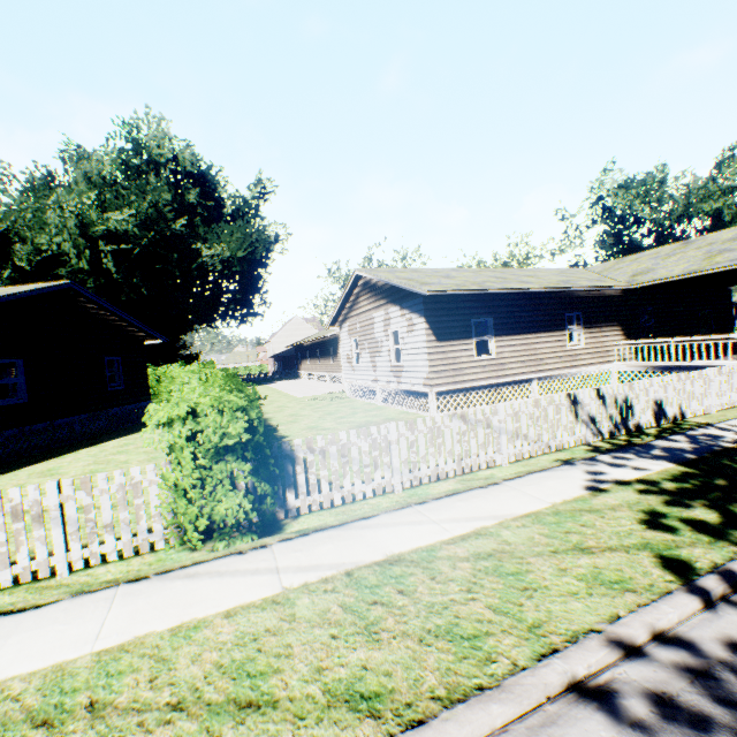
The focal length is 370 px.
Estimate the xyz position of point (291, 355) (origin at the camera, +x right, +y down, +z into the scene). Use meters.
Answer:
(-12.92, -2.23, 62.16)

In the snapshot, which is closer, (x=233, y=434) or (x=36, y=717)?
(x=36, y=717)

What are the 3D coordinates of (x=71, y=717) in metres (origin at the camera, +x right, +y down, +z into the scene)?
(-2.21, 2.60, 2.74)

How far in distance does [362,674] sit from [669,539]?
3880mm

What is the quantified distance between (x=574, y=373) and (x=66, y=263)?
129 ft

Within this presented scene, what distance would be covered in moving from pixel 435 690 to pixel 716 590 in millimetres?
2908

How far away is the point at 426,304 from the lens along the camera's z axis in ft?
44.6

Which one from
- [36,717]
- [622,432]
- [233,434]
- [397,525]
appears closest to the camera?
[36,717]

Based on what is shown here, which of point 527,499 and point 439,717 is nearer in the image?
point 439,717

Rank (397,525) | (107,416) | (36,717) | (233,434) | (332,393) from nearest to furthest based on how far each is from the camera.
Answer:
1. (36,717)
2. (233,434)
3. (397,525)
4. (107,416)
5. (332,393)

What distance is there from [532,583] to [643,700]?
121cm

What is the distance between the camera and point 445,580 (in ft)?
12.9

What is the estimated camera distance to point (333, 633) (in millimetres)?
3336

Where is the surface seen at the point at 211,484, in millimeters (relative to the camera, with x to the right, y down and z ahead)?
(-2109, 1553, 4945)

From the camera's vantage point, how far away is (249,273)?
39094mm

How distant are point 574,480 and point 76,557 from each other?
25.0 ft

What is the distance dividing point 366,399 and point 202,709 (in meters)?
18.5

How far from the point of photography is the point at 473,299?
14.4m

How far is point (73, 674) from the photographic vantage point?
3150mm

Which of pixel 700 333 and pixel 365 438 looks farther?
pixel 700 333

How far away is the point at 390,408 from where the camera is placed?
55.6 feet

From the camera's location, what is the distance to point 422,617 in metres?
3.44

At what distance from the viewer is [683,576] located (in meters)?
3.67
